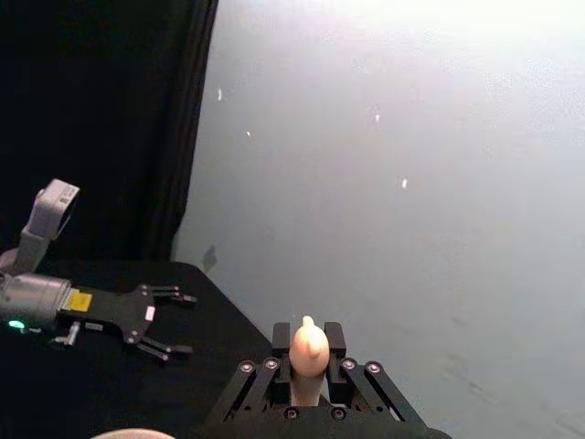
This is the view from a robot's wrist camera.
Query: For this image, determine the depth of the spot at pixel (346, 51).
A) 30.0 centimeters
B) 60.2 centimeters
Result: B) 60.2 centimeters
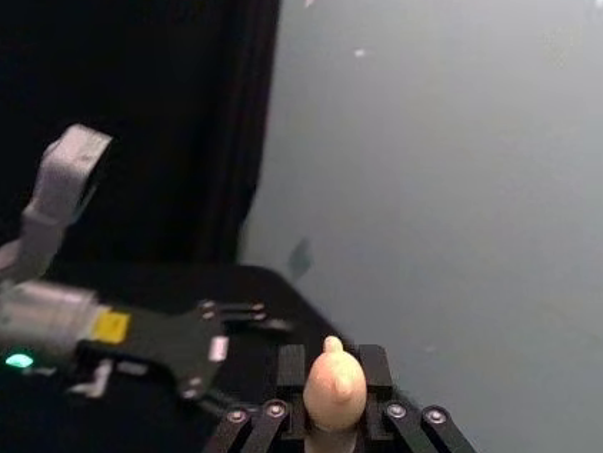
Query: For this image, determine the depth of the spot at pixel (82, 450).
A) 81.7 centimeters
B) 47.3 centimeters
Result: B) 47.3 centimeters
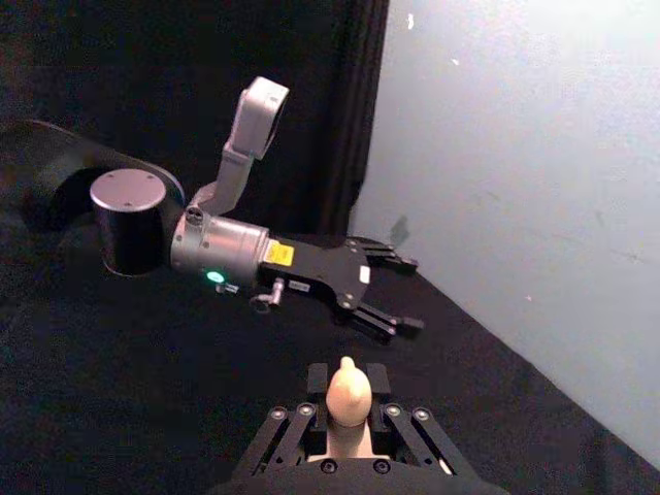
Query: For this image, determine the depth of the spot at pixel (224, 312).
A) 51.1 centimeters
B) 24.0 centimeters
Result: A) 51.1 centimeters
